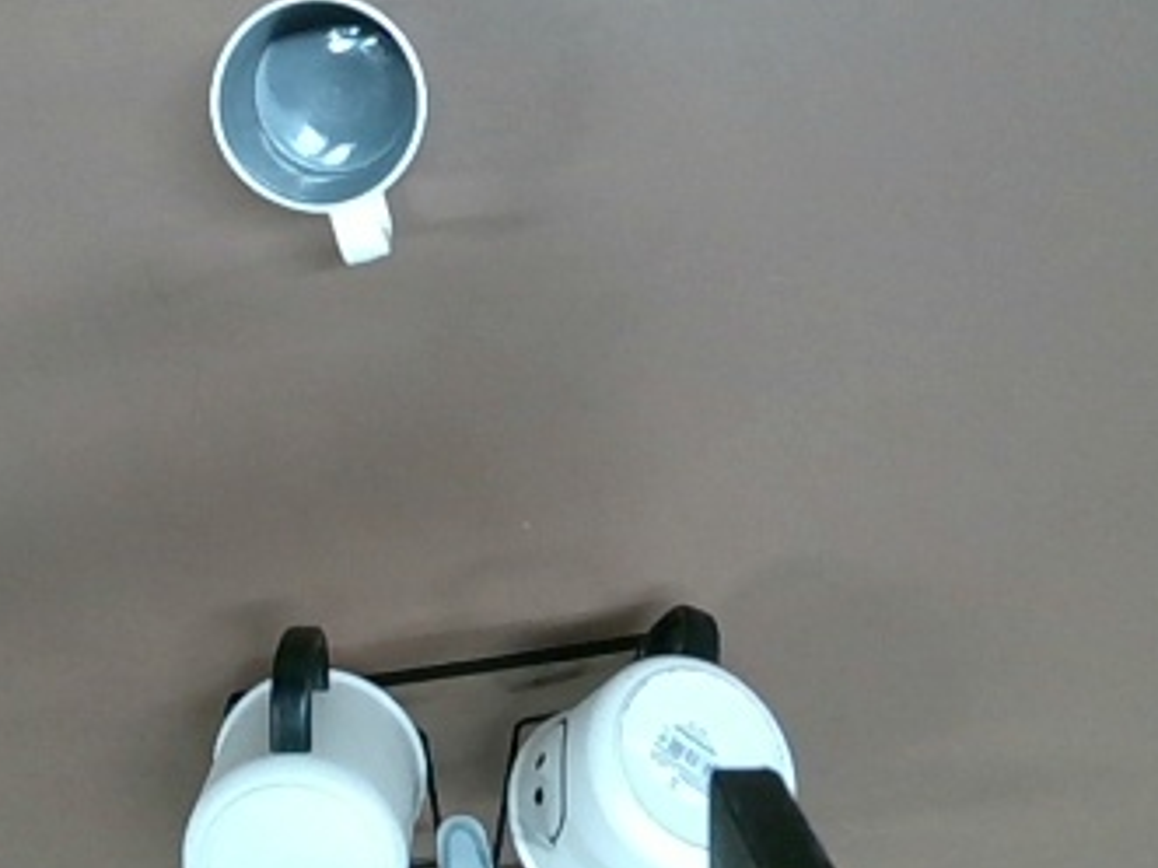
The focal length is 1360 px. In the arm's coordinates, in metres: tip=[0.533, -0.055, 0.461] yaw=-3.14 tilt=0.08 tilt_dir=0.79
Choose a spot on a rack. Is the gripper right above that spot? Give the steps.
Rack: at (463, 859)
Going straight down, the gripper lands at: (423, 258)
Offset right in the picture ~ 0.020 m
Offset up in the picture ~ -0.218 m
Picture right, in the arm's axes = (cos(yaw), sin(yaw)) = (cos(-3.14), sin(-3.14)) = (-1.000, -0.002)
Picture up, in the arm's axes = (-sin(yaw), cos(yaw)) = (0.002, -1.000)
Move = offset right * picture right + offset up * picture up = 0.020 * (-1.000, -0.002) + (-0.218) * (0.002, -1.000) = (-0.020, 0.218) m
Target = tip + move = (0.533, -0.055) + (-0.020, 0.218) = (0.513, 0.163) m
Distance to move = sqrt((-0.020)**2 + 0.218**2) = 0.219 m
Lined up (within 0.02 m)? 0.219 >= 0.02, so no
